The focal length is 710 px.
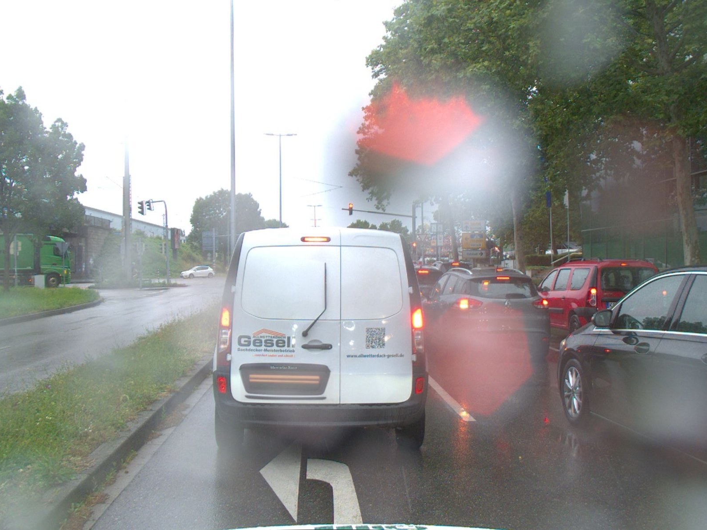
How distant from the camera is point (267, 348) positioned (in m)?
5.46

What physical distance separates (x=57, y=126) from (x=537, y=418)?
27.9m

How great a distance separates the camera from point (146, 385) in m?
7.08

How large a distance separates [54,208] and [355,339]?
29.0 meters

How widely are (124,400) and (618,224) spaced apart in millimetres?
42054

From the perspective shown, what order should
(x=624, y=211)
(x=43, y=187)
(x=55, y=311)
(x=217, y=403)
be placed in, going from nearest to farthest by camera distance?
(x=217, y=403) < (x=55, y=311) < (x=43, y=187) < (x=624, y=211)

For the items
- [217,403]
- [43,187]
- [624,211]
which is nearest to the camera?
[217,403]

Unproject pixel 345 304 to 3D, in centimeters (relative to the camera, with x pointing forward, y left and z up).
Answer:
(549, 6, -29)

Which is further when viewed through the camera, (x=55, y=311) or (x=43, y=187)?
(x=43, y=187)

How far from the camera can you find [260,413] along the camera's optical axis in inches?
212

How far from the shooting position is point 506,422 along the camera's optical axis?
11.3 metres

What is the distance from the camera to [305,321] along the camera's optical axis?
17.8 ft

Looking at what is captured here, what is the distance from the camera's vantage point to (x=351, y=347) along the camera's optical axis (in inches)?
215

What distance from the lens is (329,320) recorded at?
5.46m

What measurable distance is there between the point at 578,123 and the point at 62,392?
20.6 m

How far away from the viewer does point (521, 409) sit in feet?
37.5

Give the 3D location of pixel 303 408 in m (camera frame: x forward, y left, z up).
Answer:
(5.37, 0.37, -1.03)

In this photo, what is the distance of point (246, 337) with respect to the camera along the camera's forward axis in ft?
17.9

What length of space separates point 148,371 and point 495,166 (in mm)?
27828

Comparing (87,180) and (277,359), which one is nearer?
(277,359)

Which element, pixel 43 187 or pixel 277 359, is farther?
pixel 43 187

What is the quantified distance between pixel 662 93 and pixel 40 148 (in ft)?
84.3

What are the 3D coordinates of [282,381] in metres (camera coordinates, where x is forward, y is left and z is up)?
(5.44, 0.54, -0.85)
